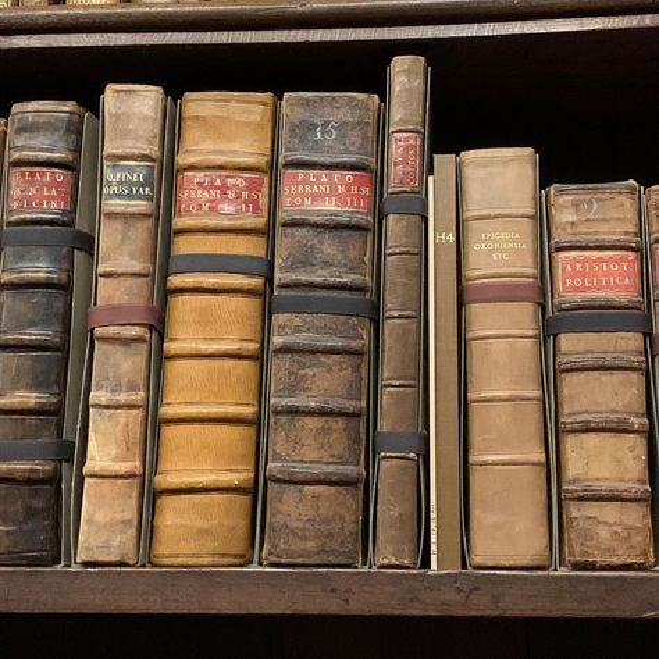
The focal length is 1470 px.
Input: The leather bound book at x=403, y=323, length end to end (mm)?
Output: roughly 360 millimetres
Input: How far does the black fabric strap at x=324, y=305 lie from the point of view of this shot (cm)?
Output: roughly 104.4 centimetres
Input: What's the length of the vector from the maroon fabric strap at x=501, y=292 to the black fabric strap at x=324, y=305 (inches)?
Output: roughly 5.0 inches
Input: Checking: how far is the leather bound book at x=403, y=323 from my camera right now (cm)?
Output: roughly 103.9 centimetres
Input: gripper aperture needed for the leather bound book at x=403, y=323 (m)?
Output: roughly 0.027 metres
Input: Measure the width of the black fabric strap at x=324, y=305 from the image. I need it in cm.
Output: roughly 1.3 centimetres
